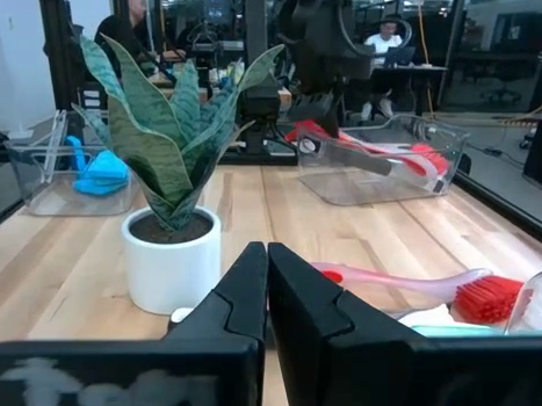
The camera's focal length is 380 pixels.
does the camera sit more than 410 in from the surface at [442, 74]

No

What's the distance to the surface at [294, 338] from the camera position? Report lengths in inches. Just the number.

3.2

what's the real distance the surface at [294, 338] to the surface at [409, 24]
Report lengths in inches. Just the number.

193.0

